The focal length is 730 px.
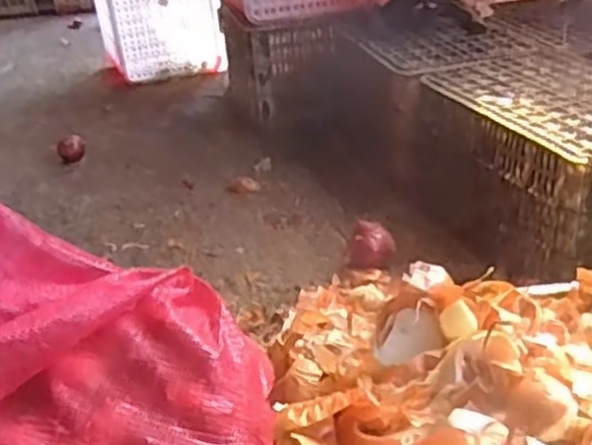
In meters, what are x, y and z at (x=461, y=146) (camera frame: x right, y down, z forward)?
(0.320, -0.146, 1.406)

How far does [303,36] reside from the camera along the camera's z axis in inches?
82.01

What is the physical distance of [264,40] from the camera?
204.5 cm

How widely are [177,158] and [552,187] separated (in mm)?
1174

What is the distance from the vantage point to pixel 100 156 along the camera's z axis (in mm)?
2089

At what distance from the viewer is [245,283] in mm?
1424

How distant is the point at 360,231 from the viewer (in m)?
1.415

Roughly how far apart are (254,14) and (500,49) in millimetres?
688

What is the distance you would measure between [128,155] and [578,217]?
134.0 cm

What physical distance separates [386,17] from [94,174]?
87.0 cm

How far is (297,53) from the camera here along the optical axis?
2.097 metres

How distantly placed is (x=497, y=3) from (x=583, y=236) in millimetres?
1094

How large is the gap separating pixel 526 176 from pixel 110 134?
139.9cm

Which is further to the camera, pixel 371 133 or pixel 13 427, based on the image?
pixel 371 133

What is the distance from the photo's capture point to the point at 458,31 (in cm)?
182.1

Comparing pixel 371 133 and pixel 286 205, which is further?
pixel 371 133

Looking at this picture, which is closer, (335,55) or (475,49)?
(475,49)

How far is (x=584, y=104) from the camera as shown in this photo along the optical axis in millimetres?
1305

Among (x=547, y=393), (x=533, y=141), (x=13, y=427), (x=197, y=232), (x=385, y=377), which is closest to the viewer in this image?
(x=547, y=393)

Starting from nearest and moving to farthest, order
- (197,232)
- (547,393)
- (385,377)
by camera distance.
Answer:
1. (547,393)
2. (385,377)
3. (197,232)

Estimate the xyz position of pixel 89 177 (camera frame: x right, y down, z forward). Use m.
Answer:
(-0.539, -0.116, 1.982)

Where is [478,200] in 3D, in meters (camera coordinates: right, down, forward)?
(0.356, -0.044, 1.412)

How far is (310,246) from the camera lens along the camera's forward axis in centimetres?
152.5
